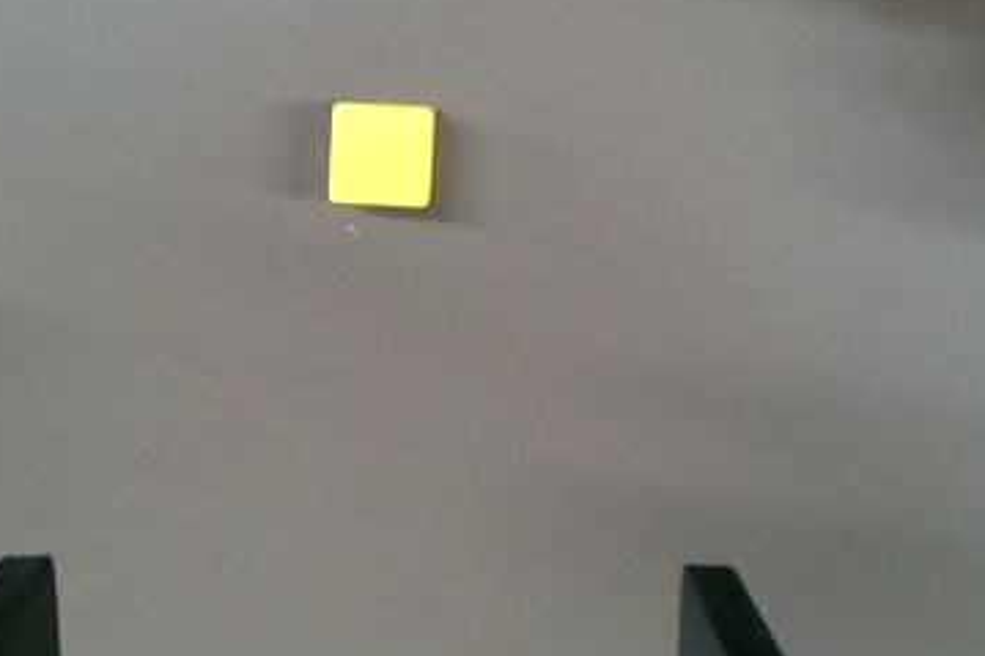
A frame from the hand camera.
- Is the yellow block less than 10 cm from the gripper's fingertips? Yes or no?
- No
